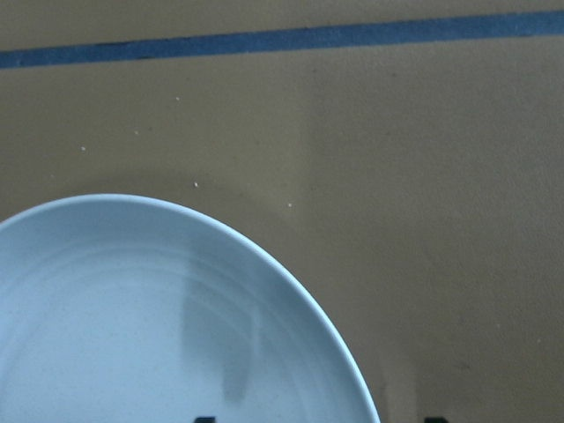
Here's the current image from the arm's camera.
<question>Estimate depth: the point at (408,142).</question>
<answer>About 6.7 inches.</answer>
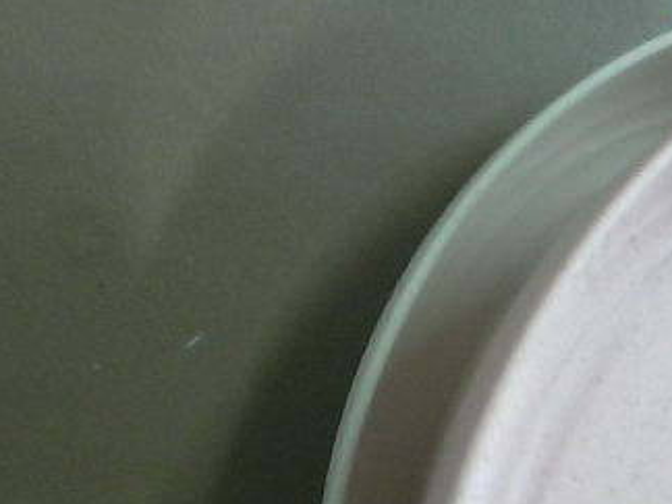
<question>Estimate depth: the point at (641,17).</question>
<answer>About 8.6 inches.</answer>
